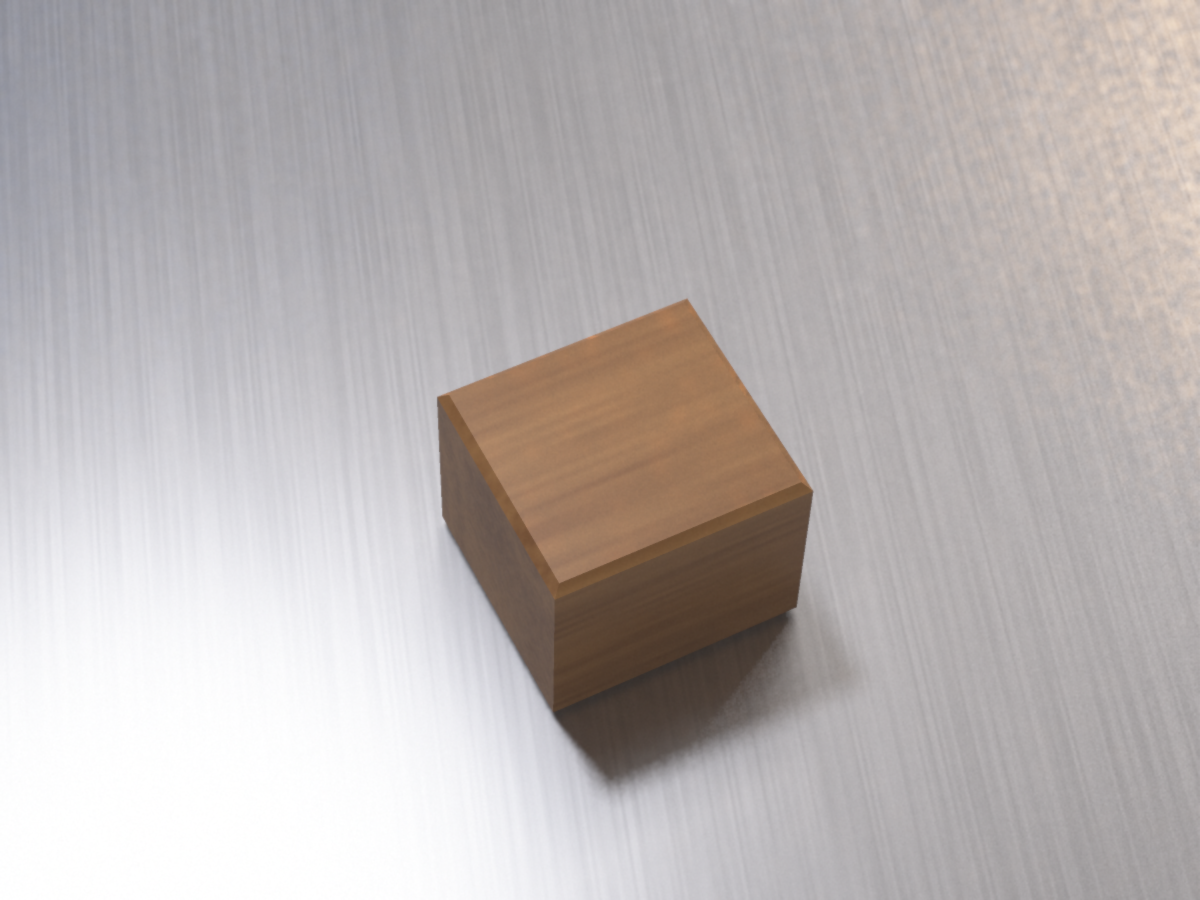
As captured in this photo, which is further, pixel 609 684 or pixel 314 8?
pixel 314 8

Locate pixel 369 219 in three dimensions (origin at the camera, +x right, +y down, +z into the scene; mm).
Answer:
(-38, -38, 477)

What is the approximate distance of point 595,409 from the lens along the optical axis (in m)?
0.415

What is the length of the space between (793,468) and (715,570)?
0.060 ft

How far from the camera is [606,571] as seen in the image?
0.400m

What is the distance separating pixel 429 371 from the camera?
460 mm

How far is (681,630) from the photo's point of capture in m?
0.423

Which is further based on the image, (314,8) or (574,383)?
(314,8)

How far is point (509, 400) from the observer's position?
0.415 meters

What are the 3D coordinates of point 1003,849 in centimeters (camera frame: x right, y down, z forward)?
(5.7, 5.7, 41.4)

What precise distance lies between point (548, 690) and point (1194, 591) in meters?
0.099

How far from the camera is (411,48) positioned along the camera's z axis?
0.498 metres

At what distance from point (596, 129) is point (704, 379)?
0.278 ft

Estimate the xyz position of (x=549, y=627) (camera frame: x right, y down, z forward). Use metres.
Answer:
(-0.007, 0.025, 0.407)

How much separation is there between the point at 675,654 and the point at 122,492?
8.9 cm

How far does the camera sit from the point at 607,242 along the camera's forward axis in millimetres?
475

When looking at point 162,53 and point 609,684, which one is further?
point 162,53

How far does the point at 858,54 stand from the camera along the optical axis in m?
0.500

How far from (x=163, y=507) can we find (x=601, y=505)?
0.077 metres

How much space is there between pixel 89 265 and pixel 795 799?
14.6 cm

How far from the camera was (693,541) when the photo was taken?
40.4cm
